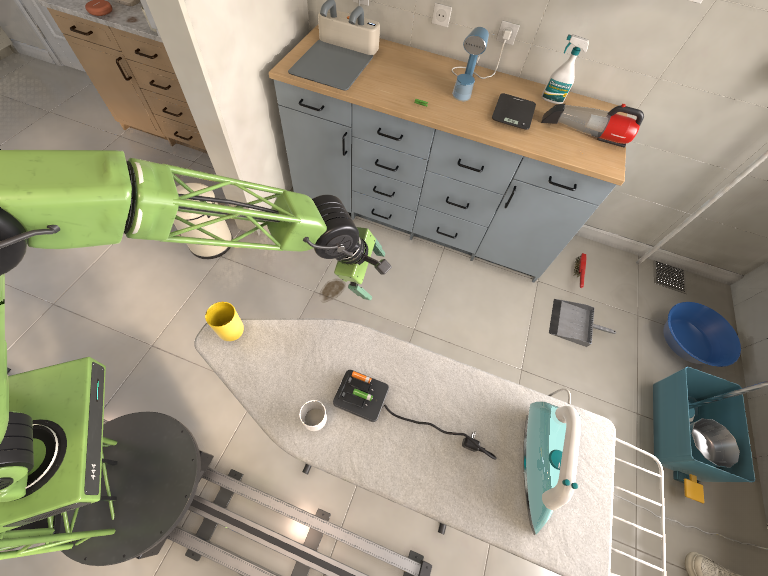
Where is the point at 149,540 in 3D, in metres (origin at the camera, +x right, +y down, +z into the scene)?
(-0.797, 0.858, 1.247)

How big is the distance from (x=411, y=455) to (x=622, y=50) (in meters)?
1.87

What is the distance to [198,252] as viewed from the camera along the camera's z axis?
2.08 meters

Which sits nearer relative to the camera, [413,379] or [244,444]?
[413,379]

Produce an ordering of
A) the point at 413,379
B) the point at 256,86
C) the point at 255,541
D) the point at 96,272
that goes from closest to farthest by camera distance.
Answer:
the point at 413,379
the point at 255,541
the point at 256,86
the point at 96,272

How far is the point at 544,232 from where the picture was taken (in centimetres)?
186.8

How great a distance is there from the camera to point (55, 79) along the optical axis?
9.384ft

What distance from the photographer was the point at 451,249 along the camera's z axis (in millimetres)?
2316

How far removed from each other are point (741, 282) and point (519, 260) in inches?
57.03

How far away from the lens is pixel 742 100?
1585 mm

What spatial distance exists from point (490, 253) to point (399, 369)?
4.455ft

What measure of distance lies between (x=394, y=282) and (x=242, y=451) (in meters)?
1.15

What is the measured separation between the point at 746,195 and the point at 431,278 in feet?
5.46

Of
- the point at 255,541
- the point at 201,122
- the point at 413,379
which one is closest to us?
the point at 413,379

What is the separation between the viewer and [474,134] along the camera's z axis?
61.56 inches

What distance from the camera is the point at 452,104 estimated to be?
1.66 metres

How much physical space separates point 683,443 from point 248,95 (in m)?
2.51

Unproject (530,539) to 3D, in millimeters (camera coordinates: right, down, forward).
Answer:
(322, 554, 808)

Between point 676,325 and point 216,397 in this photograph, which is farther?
point 676,325

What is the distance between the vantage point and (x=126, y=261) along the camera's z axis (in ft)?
6.85

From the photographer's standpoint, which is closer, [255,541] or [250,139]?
[255,541]

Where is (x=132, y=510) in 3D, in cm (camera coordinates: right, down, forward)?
(-88.1, 77.9, 128.6)

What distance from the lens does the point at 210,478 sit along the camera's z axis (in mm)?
1543
